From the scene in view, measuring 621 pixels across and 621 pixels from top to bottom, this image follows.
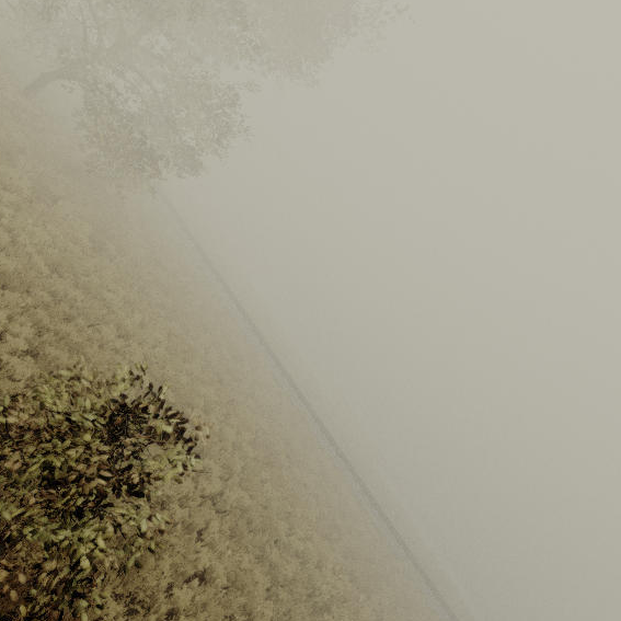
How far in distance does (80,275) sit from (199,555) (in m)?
8.28

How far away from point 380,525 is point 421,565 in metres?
8.11

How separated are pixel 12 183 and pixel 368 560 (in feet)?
74.0

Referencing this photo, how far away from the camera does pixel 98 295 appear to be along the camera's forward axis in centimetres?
1098

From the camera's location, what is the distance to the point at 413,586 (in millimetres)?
22622

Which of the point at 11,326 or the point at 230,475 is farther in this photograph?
the point at 230,475

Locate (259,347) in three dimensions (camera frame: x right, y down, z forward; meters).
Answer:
(-4.11, 2.94, 28.06)

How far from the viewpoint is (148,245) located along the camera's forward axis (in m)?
18.9

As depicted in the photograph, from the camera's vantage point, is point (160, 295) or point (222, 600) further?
point (160, 295)

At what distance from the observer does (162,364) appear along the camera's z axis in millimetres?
11435

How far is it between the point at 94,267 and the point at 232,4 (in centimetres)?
1026

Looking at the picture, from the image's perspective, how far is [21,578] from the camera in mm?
3856

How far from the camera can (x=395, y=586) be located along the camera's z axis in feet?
65.9

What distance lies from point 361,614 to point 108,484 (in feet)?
40.9

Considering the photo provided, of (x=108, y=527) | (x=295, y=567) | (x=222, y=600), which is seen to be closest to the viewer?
(x=108, y=527)

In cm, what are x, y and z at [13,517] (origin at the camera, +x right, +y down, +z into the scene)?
(-328, 228, 400)

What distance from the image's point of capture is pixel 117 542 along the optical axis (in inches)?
252

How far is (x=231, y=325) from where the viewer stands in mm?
24937

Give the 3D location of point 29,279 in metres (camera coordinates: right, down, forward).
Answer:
(-6.32, -0.69, 7.96)

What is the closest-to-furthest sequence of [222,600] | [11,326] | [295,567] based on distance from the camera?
[11,326]
[222,600]
[295,567]

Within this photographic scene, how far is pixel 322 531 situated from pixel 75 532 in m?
13.5

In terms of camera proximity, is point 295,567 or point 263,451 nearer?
point 295,567

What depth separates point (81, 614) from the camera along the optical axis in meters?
3.84
